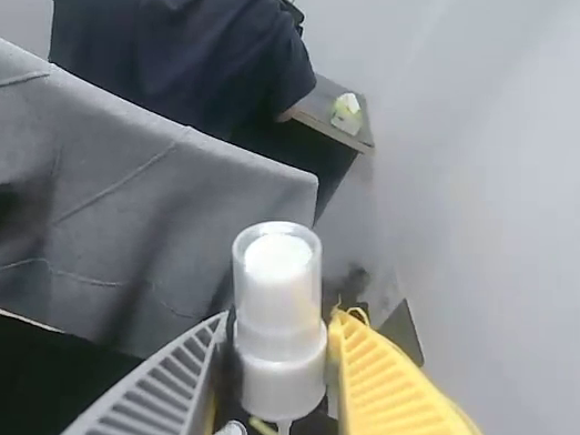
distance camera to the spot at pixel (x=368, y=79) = 2.24 metres.
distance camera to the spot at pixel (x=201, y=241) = 0.68 metres.
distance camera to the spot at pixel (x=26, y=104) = 0.61 metres.
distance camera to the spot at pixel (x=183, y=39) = 0.94 metres.
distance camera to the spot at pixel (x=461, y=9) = 2.05 metres.
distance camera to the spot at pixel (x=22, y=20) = 1.97 metres.
